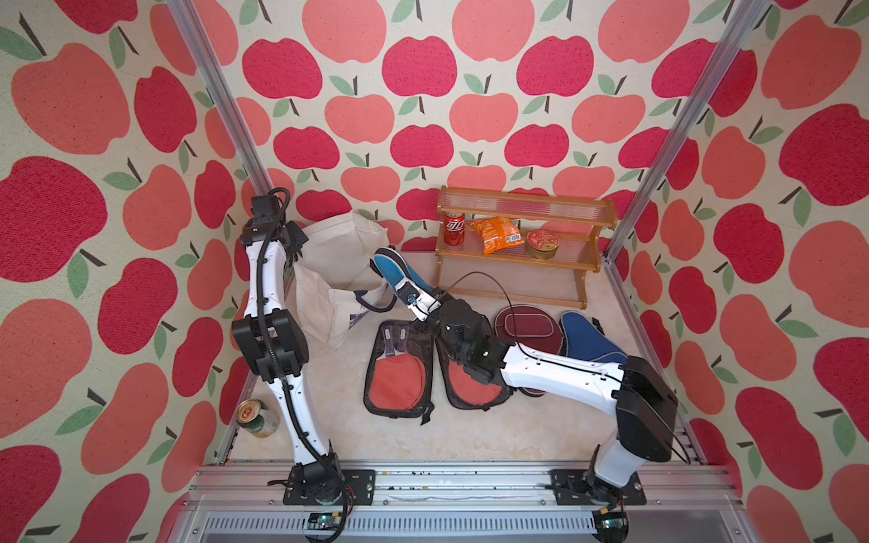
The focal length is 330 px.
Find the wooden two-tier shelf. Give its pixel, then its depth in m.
(505, 228), 1.014 m
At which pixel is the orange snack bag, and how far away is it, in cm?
(496, 234), 100.7 cm
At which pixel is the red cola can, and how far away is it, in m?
(454, 221), 0.963 m
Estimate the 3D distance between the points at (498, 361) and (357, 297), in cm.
41.2
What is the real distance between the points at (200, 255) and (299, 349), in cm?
40.2
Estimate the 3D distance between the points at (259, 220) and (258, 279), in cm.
19.1
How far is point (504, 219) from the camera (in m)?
1.037
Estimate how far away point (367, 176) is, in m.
1.037
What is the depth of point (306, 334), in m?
0.990
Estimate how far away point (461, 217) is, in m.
0.964
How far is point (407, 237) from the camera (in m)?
1.224
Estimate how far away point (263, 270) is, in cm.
62.0
